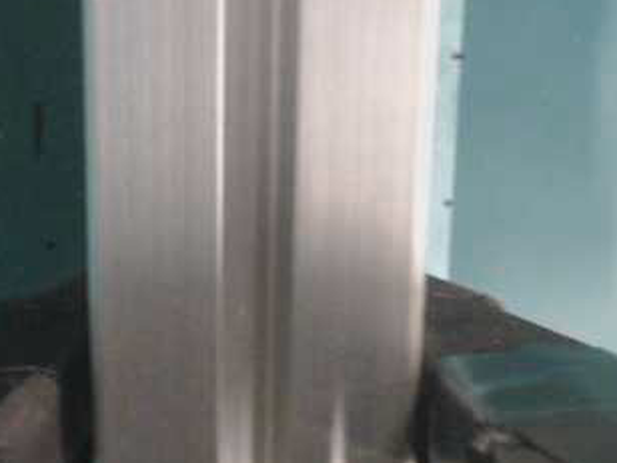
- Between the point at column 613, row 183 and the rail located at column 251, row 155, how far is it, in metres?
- 0.066m
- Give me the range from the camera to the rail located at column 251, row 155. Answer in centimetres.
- 11.7cm
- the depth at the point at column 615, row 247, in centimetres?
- 16.8cm
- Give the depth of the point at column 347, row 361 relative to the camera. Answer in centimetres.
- 11.6cm
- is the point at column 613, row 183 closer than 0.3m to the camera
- Yes
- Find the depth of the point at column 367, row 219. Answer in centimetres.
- 11.4cm
